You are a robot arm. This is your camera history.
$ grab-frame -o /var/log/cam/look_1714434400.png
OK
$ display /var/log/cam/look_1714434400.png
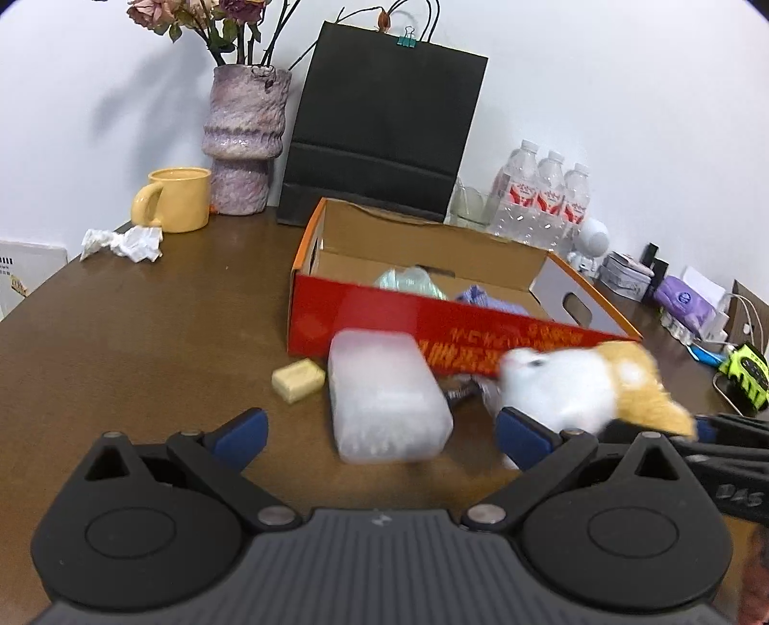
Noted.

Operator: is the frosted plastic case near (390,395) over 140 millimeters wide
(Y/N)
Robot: N.
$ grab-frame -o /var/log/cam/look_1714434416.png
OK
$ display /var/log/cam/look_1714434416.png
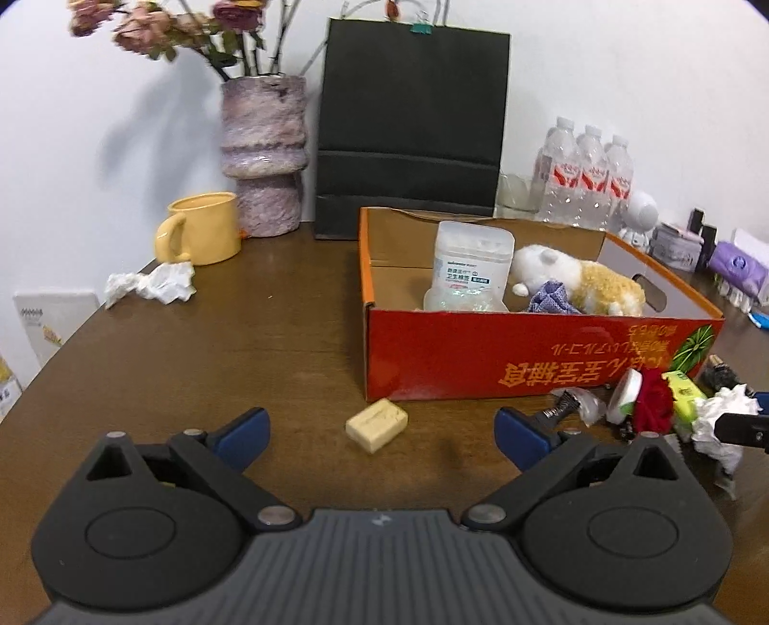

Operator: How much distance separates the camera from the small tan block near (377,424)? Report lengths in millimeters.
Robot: 201
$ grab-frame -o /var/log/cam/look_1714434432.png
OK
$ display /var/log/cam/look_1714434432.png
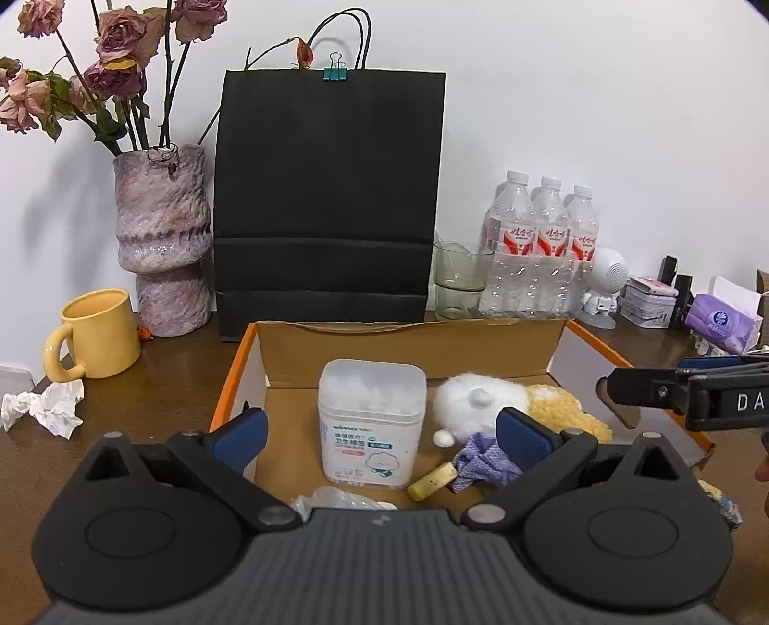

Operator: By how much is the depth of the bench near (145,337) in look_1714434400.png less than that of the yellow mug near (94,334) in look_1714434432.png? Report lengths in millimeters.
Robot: 47
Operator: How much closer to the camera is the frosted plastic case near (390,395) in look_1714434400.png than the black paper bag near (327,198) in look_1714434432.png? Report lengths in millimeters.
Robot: 176
